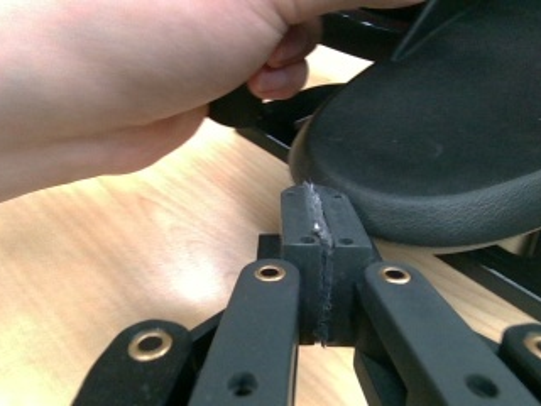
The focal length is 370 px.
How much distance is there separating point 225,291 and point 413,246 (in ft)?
0.330

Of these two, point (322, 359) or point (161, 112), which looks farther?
point (322, 359)

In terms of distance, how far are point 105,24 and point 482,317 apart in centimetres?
21.8

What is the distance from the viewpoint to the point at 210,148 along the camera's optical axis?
0.280 metres

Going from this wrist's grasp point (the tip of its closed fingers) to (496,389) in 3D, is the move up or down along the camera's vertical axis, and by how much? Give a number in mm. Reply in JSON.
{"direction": "down", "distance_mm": 18}

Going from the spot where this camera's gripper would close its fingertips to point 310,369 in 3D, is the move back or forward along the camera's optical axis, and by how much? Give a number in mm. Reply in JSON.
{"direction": "forward", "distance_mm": 49}

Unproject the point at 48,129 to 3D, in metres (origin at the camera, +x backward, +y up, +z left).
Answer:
(-0.098, 0.019, 0.058)

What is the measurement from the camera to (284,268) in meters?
0.075

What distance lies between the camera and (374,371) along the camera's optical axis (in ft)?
0.234

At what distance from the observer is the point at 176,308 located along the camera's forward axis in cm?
17.4

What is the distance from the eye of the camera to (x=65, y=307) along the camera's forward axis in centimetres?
16.7

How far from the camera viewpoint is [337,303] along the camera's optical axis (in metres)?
0.082

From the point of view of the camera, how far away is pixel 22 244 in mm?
189

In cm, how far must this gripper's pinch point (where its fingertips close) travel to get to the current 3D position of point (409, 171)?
4.4

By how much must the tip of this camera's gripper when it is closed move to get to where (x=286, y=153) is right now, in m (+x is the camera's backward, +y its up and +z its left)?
(-0.165, 0.044, -0.001)

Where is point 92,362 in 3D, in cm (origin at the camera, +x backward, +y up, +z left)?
(-15.1, -6.5, 7.2)

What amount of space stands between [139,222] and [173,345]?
0.541 ft

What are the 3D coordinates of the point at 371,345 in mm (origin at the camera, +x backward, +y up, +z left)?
(-73, -29, -20)

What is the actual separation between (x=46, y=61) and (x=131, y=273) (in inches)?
4.76

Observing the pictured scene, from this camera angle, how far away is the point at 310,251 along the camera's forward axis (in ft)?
0.264

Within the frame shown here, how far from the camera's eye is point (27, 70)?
0.283 ft

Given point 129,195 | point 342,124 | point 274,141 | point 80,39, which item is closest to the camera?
point 80,39

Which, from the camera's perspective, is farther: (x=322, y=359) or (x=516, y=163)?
(x=322, y=359)

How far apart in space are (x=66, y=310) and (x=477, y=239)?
169 millimetres

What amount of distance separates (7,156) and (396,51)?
17.1 centimetres

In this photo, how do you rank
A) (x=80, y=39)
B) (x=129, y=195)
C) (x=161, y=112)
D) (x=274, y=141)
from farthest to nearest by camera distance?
(x=274, y=141), (x=129, y=195), (x=161, y=112), (x=80, y=39)
